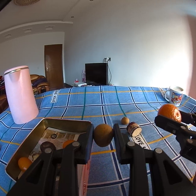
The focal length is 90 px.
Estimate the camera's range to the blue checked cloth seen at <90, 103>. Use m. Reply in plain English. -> I'd estimate 0.401m.
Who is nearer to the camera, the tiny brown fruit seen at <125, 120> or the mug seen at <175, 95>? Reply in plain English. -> The tiny brown fruit is the nearer one.
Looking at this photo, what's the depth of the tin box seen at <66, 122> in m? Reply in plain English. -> I'd say 0.230m.
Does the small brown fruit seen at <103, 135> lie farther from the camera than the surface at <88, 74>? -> No.
